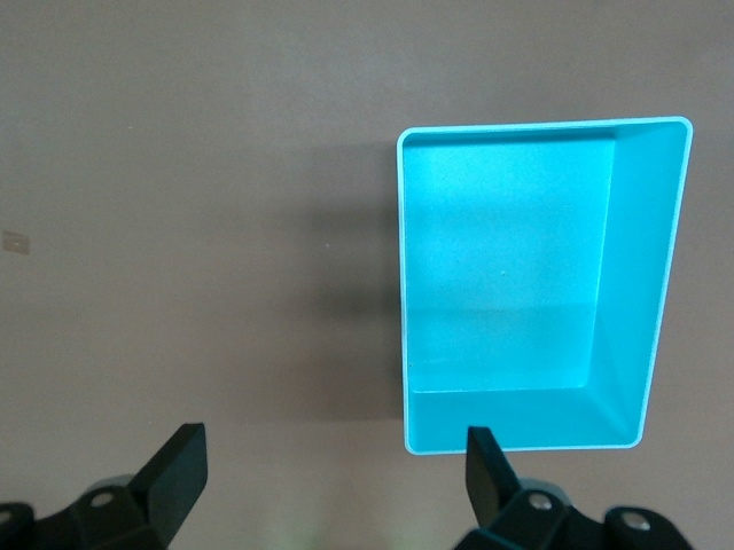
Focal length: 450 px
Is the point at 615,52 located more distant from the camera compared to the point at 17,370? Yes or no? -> No.
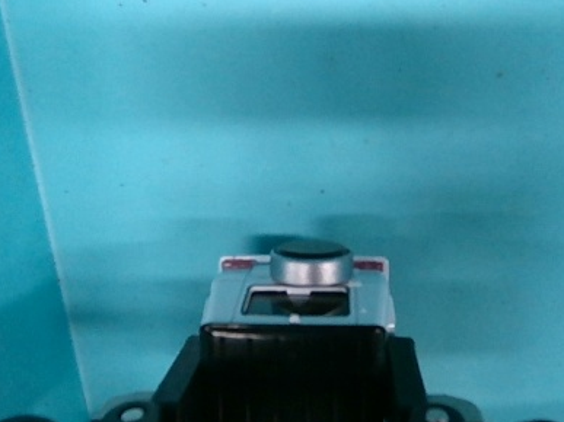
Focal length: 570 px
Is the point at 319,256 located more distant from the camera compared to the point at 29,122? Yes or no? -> No.
